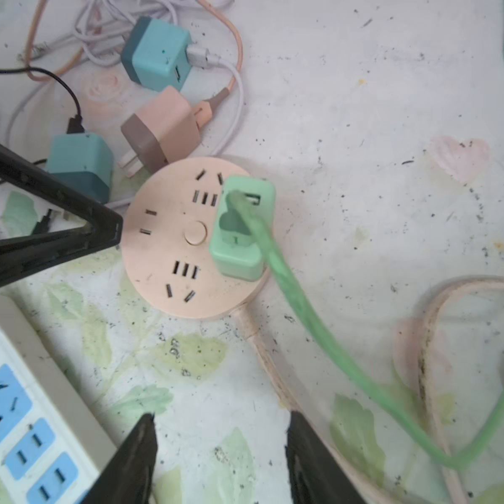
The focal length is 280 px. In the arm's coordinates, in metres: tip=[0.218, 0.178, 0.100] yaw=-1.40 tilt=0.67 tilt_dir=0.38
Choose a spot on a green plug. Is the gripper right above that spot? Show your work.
Green plug: at (235, 253)
Going straight down, the gripper lands at: (241, 376)
Error right in the image ≈ 0.003 m
Error up in the image ≈ 0.064 m
Image right, in the arm's axes = (cos(yaw), sin(yaw)) = (cos(-1.40), sin(-1.40)) = (0.170, -0.985)
Image up, in the arm's axes = (-sin(yaw), cos(yaw)) = (0.985, 0.170)
Move = error right · image right + error up · image up = 0.003 · (0.170, -0.985) + 0.064 · (0.985, 0.170) = (0.064, 0.008) m
New position = tip + move = (0.218, 0.178) + (0.064, 0.008) = (0.282, 0.186) m
Distance to move = √(0.064² + 0.008²) = 0.064 m
Lined up (within 0.02 m)? 0.064 ≥ 0.02, so no
